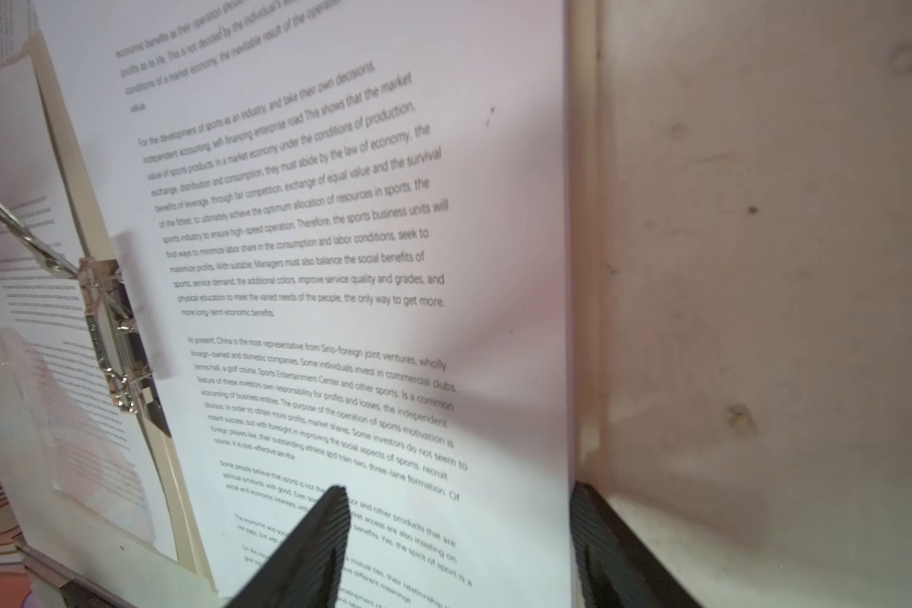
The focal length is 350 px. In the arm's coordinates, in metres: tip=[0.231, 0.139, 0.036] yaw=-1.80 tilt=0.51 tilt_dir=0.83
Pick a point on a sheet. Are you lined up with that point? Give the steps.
Sheet: pixel (324, 153)
Spot straight below the gripper: (485, 453)
Offset right in the image ≈ -0.055 m
Offset up in the image ≈ 0.091 m
Image right, in the arm's axes = (cos(yaw), sin(yaw)) = (cos(-1.80), sin(-1.80)) = (-0.227, -0.974)
Image up, in the arm's axes = (-sin(yaw), cos(yaw)) = (0.974, -0.227)
Move = offset right × image right + offset up × image up = -0.055 × (-0.227, -0.974) + 0.091 × (0.974, -0.227) = (0.101, 0.033) m
Target = tip + move = (0.231, 0.139) + (0.101, 0.033) = (0.332, 0.172) m
Length of the move = √(0.101² + 0.033²) = 0.106 m
Lined up (within 0.02 m)? 0.106 ≥ 0.02, so no
